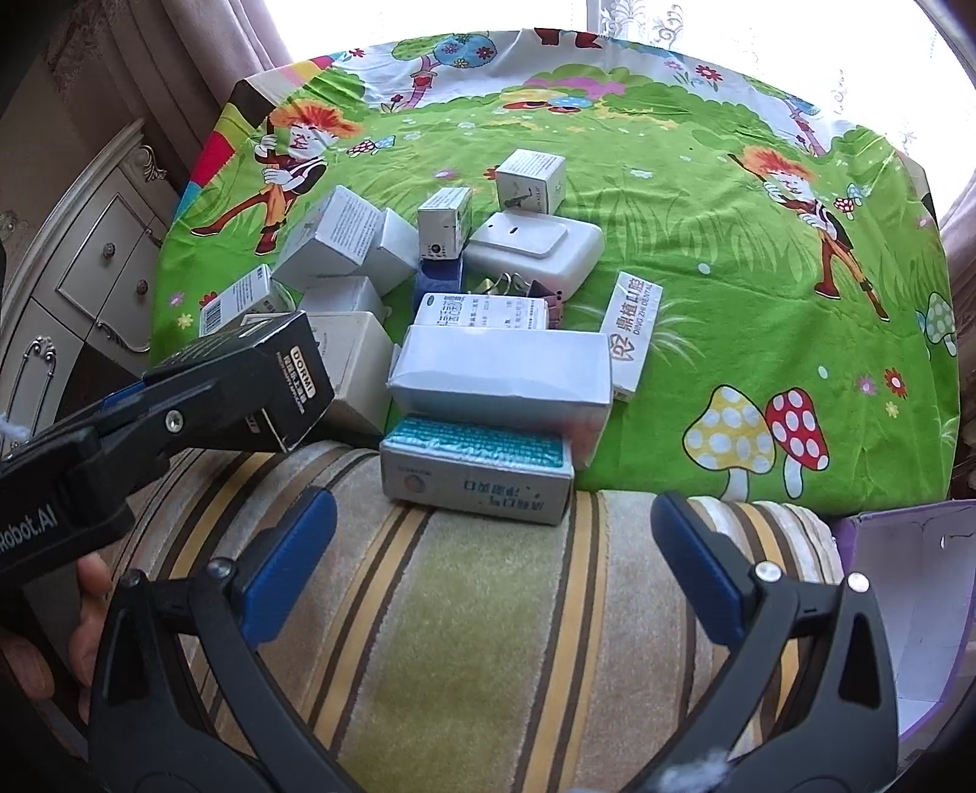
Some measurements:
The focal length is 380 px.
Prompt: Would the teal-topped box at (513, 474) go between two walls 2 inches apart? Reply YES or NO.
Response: YES

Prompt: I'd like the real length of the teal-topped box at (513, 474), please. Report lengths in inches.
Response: around 2.7 inches

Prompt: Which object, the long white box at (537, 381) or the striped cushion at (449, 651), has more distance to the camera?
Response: the long white box

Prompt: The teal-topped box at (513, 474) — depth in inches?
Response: around 5.0 inches

